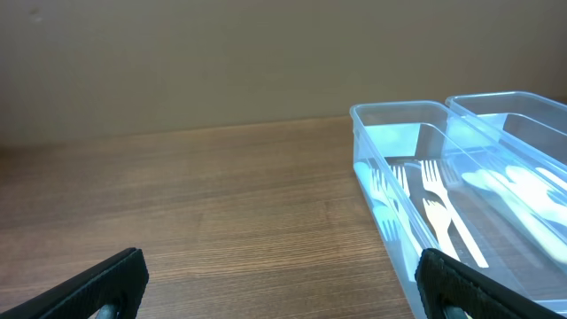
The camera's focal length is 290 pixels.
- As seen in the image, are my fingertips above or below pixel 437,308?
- In the image, the fingertips are above pixel 437,308.
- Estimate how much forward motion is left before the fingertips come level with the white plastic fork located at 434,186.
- Roughly 271 mm ahead of the tips.
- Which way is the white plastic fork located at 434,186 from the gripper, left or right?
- Right for the white plastic fork located at 434,186.
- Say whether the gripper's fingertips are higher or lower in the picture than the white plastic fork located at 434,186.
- In the picture, the gripper's fingertips appear lower than the white plastic fork located at 434,186.
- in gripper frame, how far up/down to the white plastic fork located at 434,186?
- The gripper should go 135 mm down.
